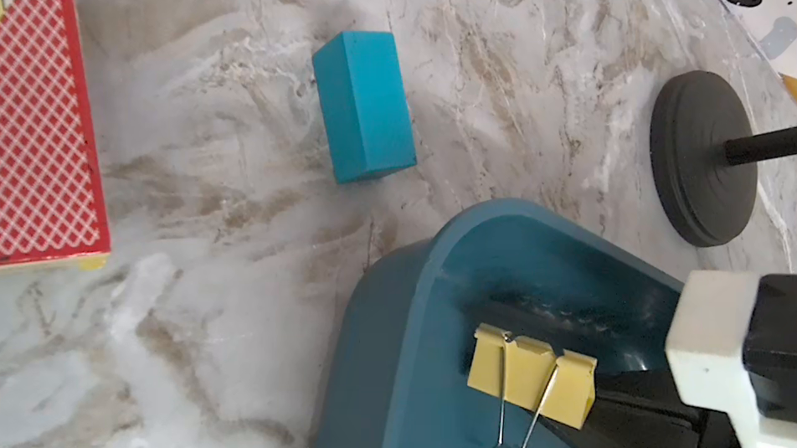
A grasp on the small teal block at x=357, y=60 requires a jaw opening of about 34 millimetres.
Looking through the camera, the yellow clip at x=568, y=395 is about 229 millimetres away.
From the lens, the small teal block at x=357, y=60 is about 214 millimetres away.
